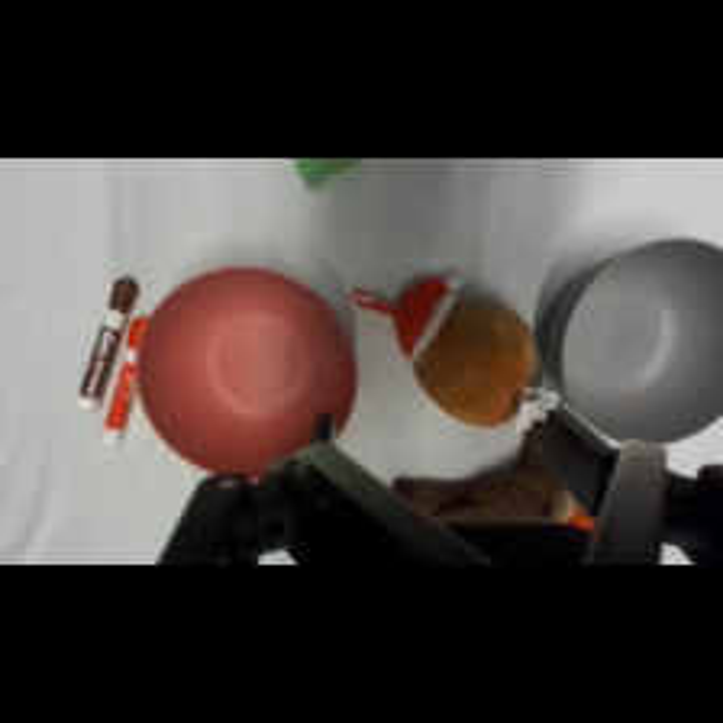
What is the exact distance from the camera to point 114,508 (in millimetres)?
391

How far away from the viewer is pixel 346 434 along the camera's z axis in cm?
39.0

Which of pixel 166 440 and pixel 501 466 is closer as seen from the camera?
pixel 166 440

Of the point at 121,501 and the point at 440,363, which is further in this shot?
the point at 121,501

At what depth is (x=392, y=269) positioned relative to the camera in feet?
1.18

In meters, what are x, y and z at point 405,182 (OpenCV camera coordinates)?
(0.037, -0.163, 0.345)

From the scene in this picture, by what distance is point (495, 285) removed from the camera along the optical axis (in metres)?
0.37

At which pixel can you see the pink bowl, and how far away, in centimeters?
[246, 369], 36.7 centimeters

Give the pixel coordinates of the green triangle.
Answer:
(330, 169)

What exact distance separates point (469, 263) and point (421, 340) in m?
0.10

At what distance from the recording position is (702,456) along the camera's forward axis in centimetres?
42.1

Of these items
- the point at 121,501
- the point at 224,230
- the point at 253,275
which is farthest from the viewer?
the point at 121,501

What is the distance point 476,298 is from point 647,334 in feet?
0.58

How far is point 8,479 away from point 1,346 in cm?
13.1

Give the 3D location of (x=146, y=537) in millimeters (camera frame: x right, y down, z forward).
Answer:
(-221, 176, 400)

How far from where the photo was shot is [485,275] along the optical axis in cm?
36.6

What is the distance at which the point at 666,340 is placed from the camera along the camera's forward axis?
1.263 ft

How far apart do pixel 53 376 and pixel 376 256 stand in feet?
1.04

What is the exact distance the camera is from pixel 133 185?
0.33 meters
